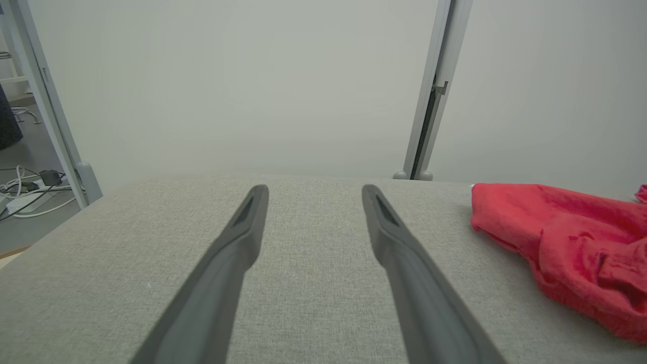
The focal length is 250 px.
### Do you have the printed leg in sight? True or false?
False

### Is point 261,137 at a shallower depth than the garment? True or false?
False

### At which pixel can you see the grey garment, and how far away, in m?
Can't see any grey garment

### Estimate the true distance between point 126,255 and point 60,108. Use m. Round it. Number only.
0.72

